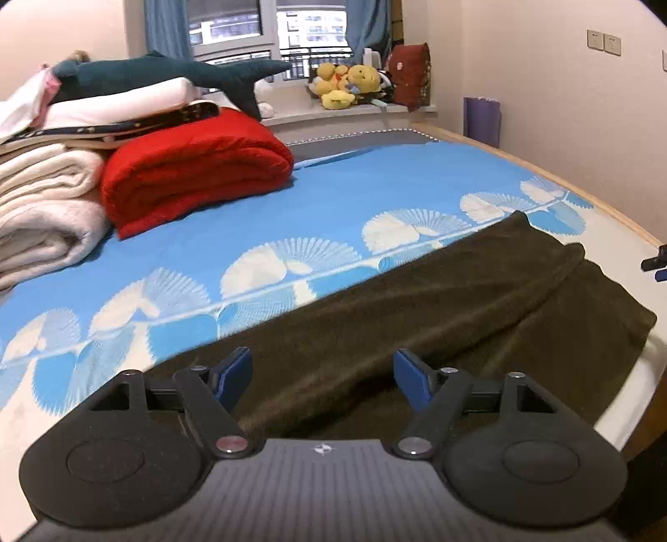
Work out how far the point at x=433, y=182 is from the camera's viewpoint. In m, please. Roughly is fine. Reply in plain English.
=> Somewhere near 0.87 meters.
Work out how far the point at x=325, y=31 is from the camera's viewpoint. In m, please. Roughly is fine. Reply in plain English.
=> Somewhere near 1.71 meters.
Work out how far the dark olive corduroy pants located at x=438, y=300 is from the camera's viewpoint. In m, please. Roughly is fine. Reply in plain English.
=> Somewhere near 0.47 meters.
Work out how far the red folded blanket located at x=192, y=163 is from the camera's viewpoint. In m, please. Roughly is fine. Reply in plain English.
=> Somewhere near 0.72 meters.
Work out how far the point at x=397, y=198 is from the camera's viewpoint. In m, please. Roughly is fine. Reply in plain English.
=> Somewhere near 0.80 meters.
